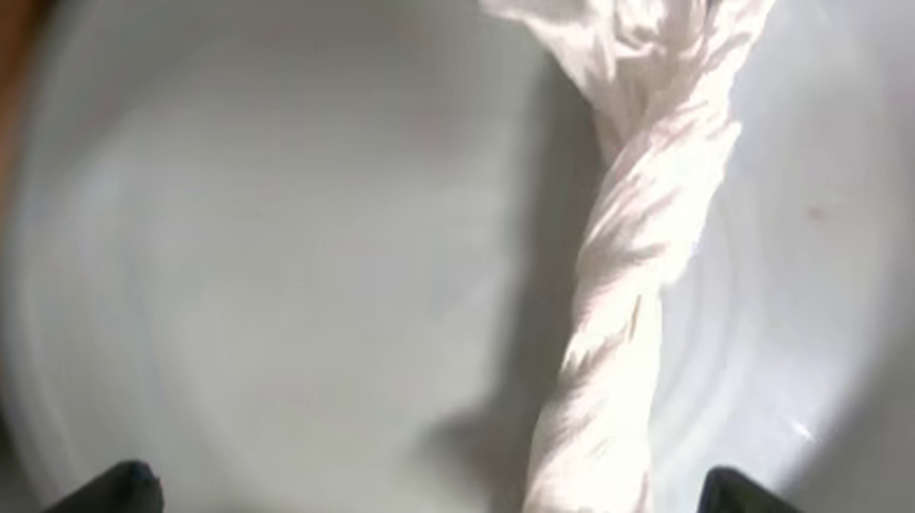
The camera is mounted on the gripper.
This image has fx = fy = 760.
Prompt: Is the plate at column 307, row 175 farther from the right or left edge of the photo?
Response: right

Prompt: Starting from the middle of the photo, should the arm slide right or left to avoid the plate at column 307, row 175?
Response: right

